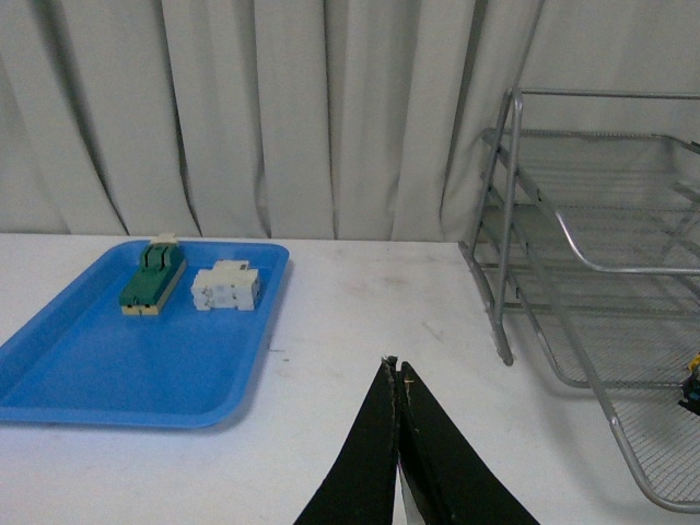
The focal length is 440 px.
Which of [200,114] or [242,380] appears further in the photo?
[200,114]

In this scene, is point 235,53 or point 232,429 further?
point 235,53

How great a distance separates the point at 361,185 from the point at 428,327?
255mm

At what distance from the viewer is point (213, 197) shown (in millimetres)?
689

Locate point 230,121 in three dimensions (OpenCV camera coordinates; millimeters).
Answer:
(-169, -209, 618)

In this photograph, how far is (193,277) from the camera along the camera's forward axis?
0.63 metres

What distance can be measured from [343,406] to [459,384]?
0.12m

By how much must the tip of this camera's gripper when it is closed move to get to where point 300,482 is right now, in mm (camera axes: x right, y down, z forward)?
(-50, 156, 259)

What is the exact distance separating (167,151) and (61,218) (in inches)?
9.70

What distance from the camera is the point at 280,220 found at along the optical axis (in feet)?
2.33

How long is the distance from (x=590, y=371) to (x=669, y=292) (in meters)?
0.35

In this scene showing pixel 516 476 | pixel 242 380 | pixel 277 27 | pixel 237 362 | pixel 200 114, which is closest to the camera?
pixel 516 476

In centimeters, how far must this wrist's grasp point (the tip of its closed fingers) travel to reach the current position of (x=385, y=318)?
45.4

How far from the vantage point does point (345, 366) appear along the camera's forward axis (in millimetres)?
479

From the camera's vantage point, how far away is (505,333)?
1.733 feet

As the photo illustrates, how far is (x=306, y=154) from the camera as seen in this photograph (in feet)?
2.10

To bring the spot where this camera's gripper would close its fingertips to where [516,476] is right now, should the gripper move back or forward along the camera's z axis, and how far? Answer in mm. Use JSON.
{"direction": "forward", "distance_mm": 265}

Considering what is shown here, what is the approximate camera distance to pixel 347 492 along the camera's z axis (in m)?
0.06

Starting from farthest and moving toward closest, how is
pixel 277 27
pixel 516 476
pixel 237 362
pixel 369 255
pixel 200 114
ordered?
pixel 369 255 → pixel 200 114 → pixel 277 27 → pixel 237 362 → pixel 516 476

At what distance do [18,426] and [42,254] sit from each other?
375mm

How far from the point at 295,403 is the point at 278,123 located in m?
0.39

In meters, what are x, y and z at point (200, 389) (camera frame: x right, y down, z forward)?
(-0.152, 0.124, 0.446)

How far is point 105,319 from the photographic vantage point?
1.794 feet

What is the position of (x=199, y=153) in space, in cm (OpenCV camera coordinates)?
(-22.2, -17.1, 64.6)

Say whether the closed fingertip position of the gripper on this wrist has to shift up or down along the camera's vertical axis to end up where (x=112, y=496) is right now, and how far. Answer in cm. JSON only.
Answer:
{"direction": "down", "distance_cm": 16.3}

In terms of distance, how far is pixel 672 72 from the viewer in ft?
1.89

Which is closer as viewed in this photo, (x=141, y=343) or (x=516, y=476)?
(x=516, y=476)
